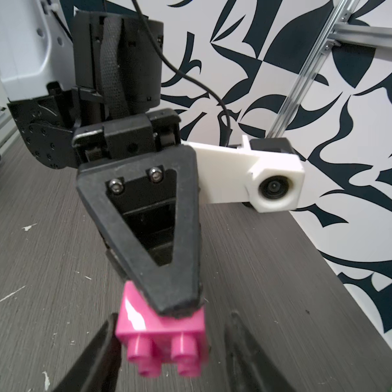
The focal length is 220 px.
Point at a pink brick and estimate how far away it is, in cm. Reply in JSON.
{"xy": [162, 335], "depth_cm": 7.4}
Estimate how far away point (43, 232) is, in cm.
34.5
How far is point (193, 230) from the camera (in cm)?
9.1
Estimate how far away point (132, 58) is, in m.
0.159
